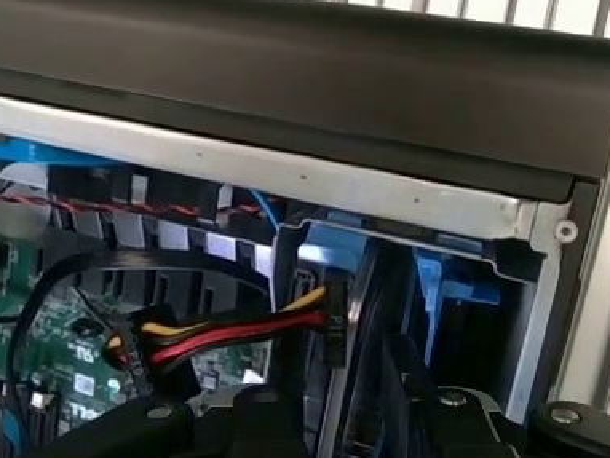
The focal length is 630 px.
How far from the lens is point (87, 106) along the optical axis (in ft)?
0.543

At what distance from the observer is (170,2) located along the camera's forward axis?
15.6 centimetres

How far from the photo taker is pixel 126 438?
94 millimetres

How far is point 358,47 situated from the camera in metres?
0.144

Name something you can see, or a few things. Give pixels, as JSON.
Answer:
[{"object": "disk", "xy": [371, 385]}]

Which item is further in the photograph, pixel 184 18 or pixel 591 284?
pixel 591 284

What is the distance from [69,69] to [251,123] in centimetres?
5.3

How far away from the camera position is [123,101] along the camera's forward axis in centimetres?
16.2

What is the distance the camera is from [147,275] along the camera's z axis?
0.258 meters

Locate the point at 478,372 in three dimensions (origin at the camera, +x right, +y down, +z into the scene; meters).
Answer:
(0.056, 0.046, 0.207)

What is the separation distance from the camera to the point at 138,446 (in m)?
0.094

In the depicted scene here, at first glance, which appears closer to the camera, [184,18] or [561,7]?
[184,18]

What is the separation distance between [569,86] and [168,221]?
156 mm

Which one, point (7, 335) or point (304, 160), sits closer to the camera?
point (304, 160)

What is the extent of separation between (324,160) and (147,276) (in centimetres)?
13.3

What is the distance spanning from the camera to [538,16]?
0.938 ft

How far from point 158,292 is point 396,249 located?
0.111 m

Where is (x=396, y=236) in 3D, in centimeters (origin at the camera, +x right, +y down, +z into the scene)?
(2.4, 0.2, 16.3)
